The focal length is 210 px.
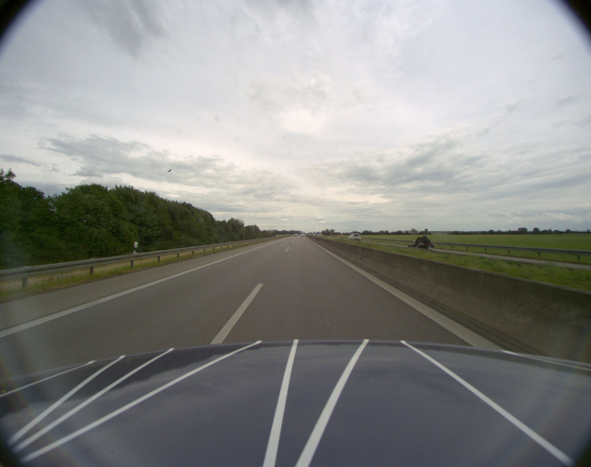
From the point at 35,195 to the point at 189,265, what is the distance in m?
85.5

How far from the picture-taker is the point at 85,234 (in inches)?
1182

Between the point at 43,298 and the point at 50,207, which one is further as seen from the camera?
the point at 50,207

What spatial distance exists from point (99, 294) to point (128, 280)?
2.06 metres

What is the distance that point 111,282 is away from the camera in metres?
7.83

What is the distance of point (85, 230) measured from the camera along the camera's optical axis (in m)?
30.7

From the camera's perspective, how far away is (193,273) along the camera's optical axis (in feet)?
30.4

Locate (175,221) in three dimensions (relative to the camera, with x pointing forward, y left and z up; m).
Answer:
(58.70, 34.19, 3.90)

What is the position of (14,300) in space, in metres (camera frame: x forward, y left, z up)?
(5.58, 7.59, -1.75)

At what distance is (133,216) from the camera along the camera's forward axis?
134 ft

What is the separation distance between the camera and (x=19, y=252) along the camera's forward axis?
22577 millimetres

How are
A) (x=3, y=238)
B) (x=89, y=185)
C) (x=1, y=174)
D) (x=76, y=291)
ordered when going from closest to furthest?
(x=76, y=291), (x=3, y=238), (x=1, y=174), (x=89, y=185)

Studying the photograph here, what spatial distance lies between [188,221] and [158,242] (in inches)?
677

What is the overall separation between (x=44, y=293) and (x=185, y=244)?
4744 cm

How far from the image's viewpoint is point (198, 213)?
3147 inches

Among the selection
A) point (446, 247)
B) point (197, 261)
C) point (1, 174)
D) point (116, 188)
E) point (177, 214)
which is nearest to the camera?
point (197, 261)

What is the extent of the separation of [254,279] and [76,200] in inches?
1584

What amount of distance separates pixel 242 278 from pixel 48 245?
3221 centimetres

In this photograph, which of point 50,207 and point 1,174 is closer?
point 1,174

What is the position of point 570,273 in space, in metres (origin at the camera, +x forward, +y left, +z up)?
(9.20, -12.16, -1.66)

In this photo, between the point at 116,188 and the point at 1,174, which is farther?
the point at 116,188

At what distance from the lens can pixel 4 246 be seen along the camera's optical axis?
21.9 metres

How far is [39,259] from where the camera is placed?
2438 centimetres
